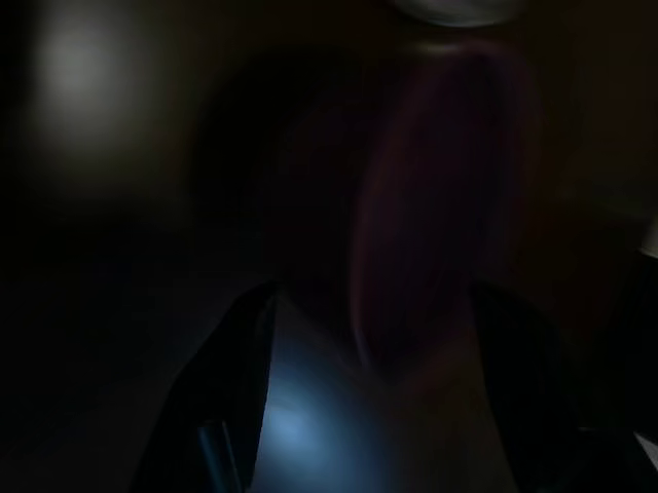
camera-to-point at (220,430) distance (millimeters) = 68
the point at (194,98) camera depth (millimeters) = 112
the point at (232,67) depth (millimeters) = 116
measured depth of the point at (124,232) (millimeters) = 109
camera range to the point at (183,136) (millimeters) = 113
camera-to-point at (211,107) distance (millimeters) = 115
